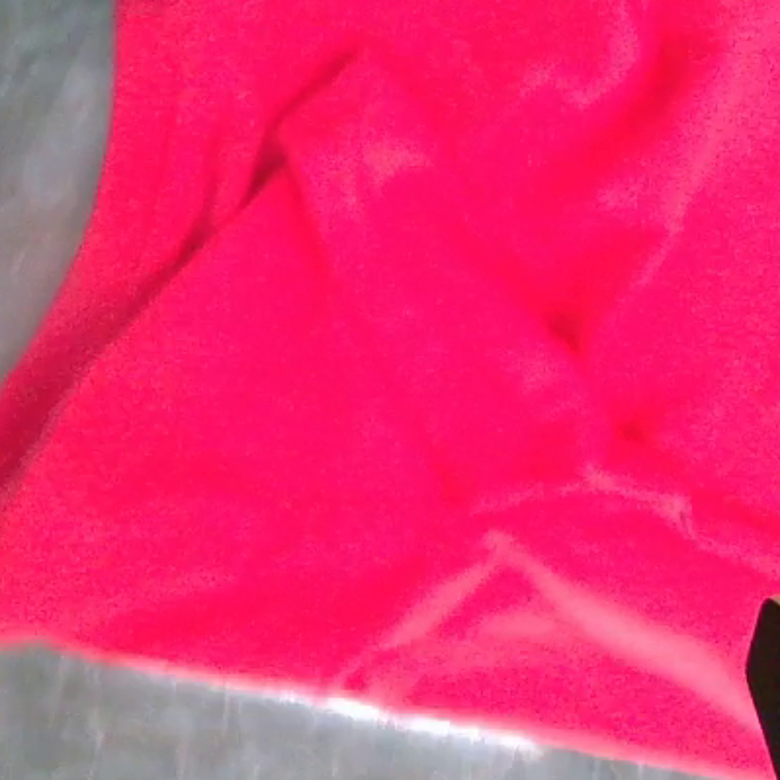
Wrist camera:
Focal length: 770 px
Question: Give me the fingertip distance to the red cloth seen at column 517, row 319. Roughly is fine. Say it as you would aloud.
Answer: Sixteen centimetres

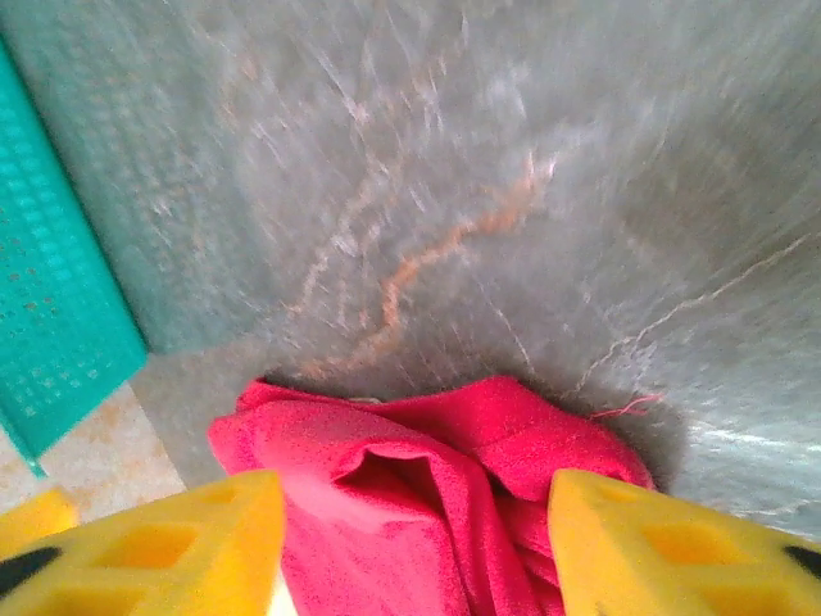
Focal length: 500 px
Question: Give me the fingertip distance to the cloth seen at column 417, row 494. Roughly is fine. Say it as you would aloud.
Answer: Six centimetres

